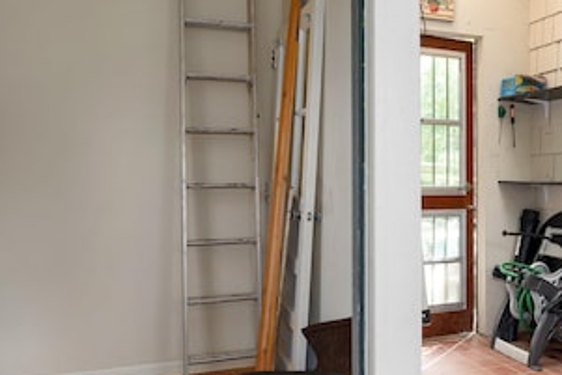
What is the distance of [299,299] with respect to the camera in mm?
2906

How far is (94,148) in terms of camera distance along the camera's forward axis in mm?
3389

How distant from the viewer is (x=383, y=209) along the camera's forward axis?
2066 millimetres

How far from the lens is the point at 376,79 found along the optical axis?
203 cm

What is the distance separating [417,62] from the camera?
2.07m

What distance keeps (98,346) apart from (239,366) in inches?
33.3

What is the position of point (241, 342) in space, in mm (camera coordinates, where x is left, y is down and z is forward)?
(225, 971, 3625)

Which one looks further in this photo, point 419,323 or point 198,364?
point 198,364

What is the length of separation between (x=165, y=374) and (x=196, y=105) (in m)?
1.65

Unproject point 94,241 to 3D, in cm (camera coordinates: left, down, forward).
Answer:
(107, 30, 342)

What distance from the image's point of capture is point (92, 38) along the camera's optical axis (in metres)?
3.35

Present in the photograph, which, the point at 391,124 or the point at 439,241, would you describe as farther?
the point at 439,241

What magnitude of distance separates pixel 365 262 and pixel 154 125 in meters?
1.84

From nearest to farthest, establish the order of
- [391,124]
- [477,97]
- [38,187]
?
[391,124]
[38,187]
[477,97]

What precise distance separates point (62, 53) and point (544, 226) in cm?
343

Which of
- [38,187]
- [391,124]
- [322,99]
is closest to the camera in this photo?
[391,124]

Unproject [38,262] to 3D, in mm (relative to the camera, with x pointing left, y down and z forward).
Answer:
(1348, 407, 3353)

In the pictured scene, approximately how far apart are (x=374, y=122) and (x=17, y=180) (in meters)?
2.22

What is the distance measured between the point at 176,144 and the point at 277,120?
69 centimetres

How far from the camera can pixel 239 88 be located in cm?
356

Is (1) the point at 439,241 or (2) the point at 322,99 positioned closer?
(2) the point at 322,99

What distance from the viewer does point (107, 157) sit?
3408mm

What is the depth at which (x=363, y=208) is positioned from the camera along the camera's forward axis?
2.12 meters
